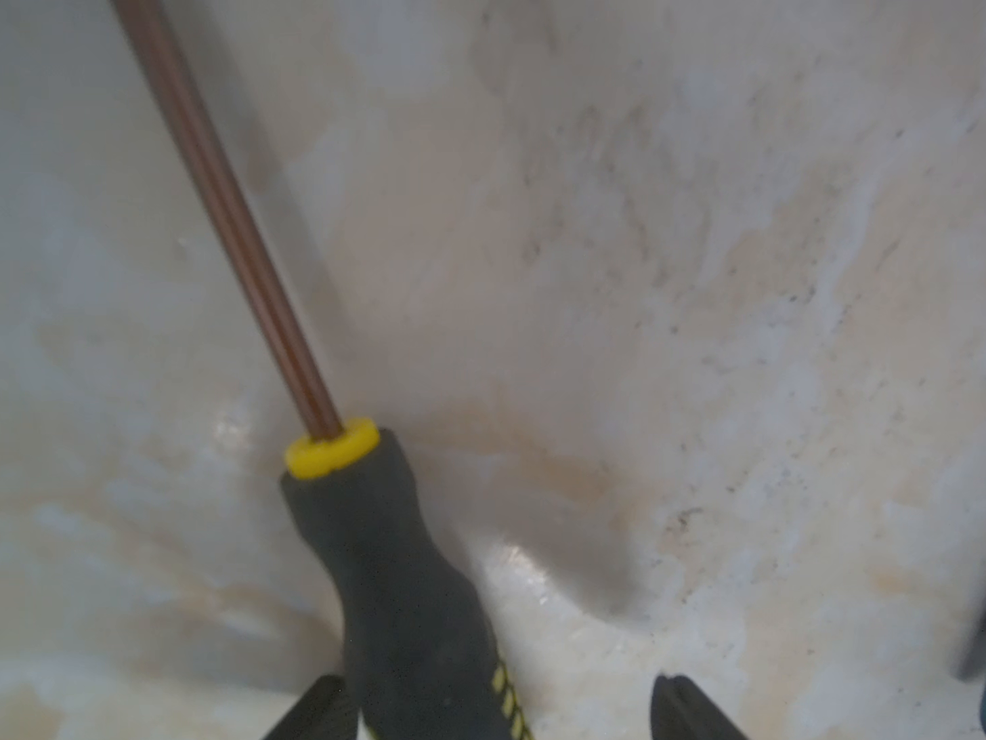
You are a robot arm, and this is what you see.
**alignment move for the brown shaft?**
Left 28 millimeters; up 65 millimeters

